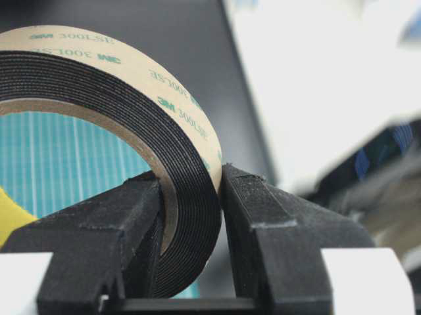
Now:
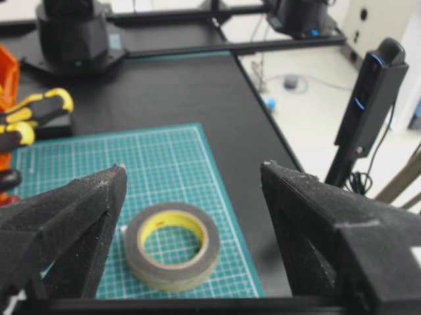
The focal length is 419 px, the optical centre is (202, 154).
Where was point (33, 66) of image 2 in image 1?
out of view
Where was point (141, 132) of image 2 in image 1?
hidden
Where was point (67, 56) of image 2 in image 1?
out of view
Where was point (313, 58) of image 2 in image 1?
out of view
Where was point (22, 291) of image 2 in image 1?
on the gripper
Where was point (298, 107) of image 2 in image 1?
out of view
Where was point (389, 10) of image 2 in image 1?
out of view
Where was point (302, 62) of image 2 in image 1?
out of view
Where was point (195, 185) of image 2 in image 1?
hidden
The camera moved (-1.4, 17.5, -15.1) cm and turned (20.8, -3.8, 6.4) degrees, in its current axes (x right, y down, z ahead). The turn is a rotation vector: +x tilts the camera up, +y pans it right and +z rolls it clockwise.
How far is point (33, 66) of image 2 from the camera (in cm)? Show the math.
Same point in image 1: out of view, so can't triangulate
Depth ≈ 76.4 cm
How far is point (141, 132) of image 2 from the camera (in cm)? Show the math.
Same point in image 1: hidden, so can't triangulate
Depth ≈ 68.2 cm
